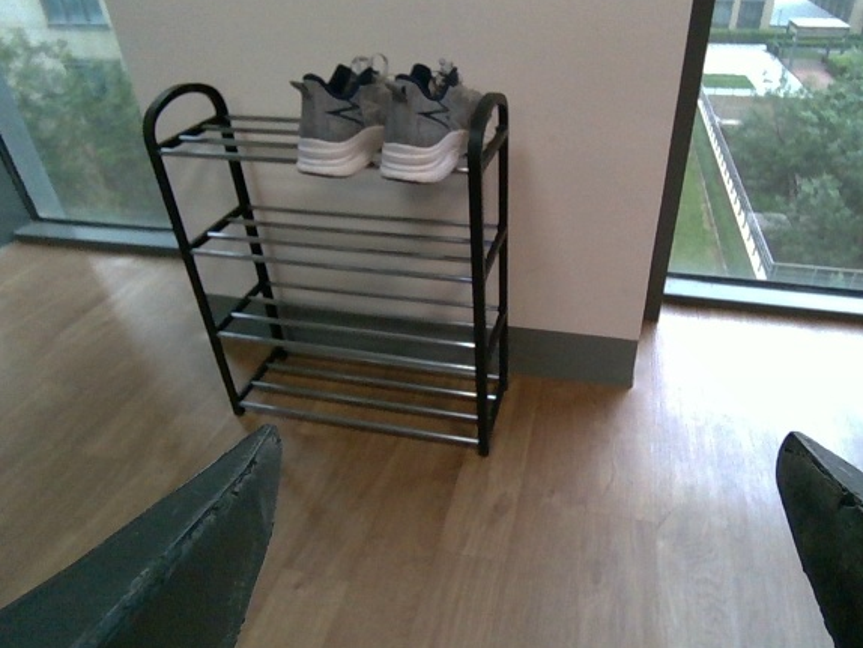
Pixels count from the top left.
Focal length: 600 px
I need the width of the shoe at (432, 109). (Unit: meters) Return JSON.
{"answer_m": 0.10}
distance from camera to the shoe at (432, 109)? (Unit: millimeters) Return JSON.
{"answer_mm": 692}
